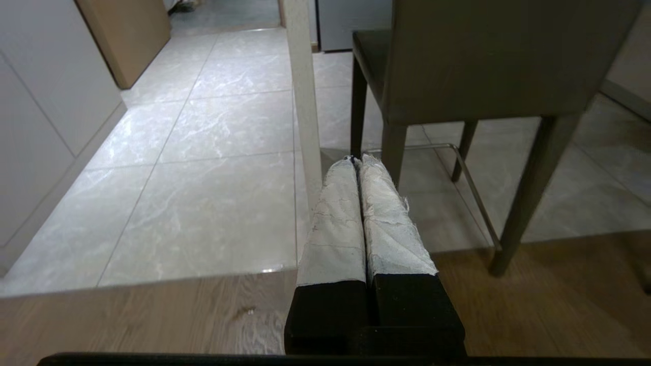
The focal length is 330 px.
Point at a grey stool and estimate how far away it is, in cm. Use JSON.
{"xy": [473, 60], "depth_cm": 52.7}
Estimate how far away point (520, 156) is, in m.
1.39
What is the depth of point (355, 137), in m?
1.11
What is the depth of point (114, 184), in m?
1.37
